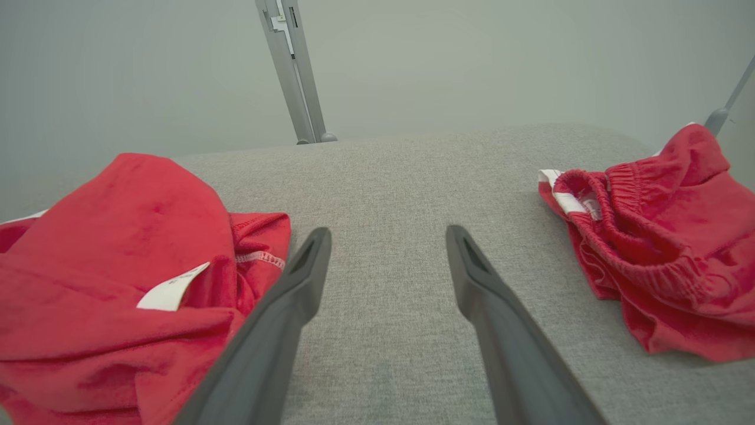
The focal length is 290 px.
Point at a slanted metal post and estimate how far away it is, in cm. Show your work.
Location: (292, 71)
Edge pixels: (277, 75), (311, 65)
Size in the image = √((311 − 277)² + (75 − 65)²) = 35 px
Actual size ≈ 7.4 cm
Distance = focal length × actual size / size in the image = 290 × 7.4 / 35 = 61.3 cm
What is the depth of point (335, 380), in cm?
15.6
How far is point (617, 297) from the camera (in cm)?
17.2
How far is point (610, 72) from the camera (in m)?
0.601
